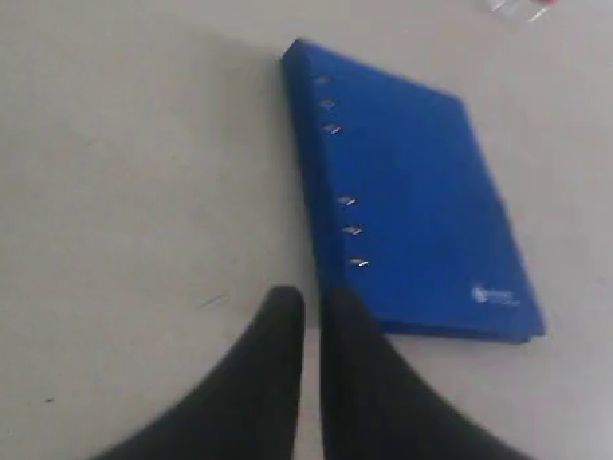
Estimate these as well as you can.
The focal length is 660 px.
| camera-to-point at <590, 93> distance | 0.686 m. |
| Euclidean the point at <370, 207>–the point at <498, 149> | 0.203 m. |
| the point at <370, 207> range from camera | 0.388 m. |
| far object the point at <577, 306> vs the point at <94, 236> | The point at <577, 306>. |
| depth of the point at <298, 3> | 0.515 m. |
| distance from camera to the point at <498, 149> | 0.541 m. |
